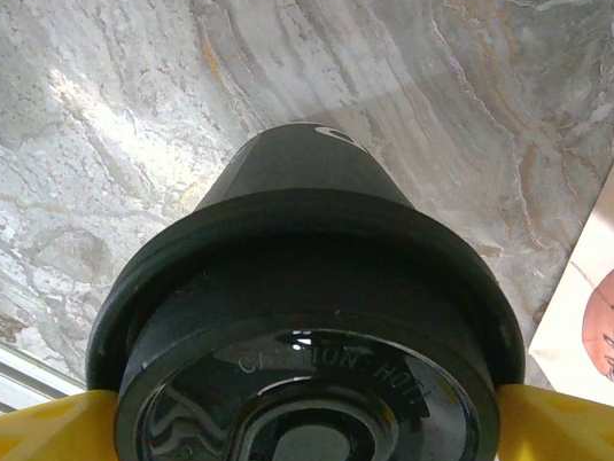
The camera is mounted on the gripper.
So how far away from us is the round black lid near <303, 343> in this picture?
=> 0.070 metres.
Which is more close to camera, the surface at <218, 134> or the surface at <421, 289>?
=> The surface at <421, 289>.
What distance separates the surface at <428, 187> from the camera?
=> 0.189 metres.
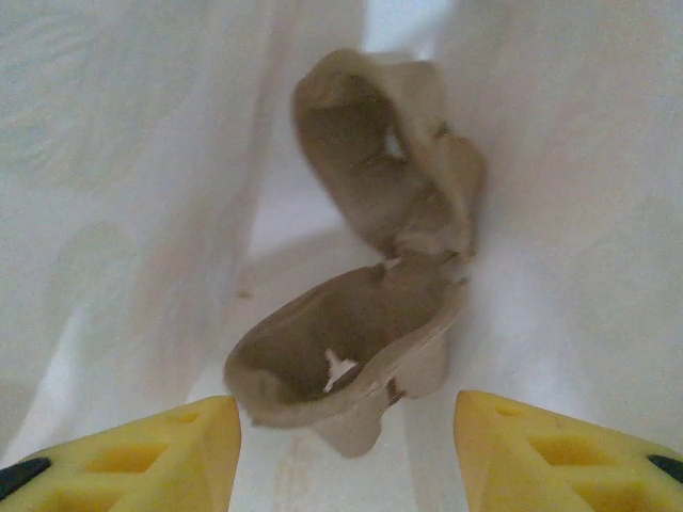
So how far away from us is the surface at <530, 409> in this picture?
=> 0.079 metres.
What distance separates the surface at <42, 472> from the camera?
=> 0.061 metres.
